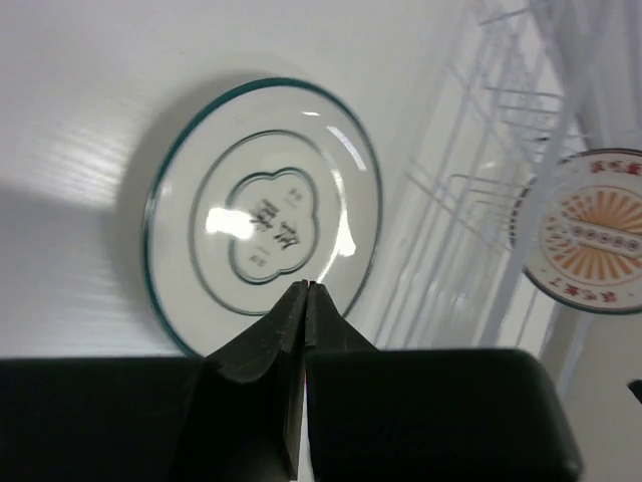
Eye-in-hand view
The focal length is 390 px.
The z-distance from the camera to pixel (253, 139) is 22.7 centimeters.
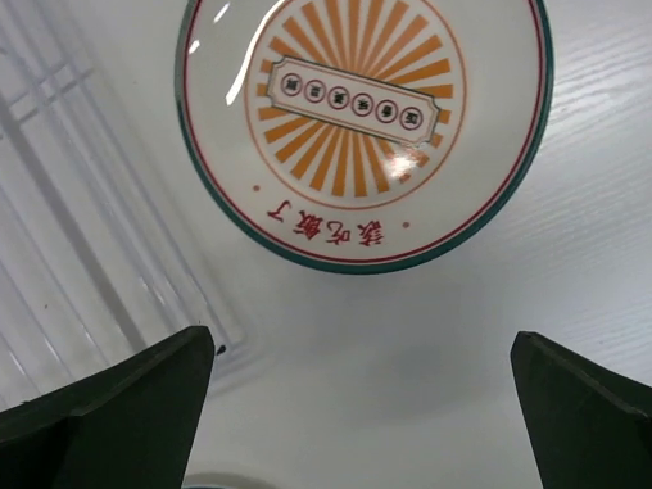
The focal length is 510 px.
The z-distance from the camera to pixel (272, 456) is 33.1 centimeters.
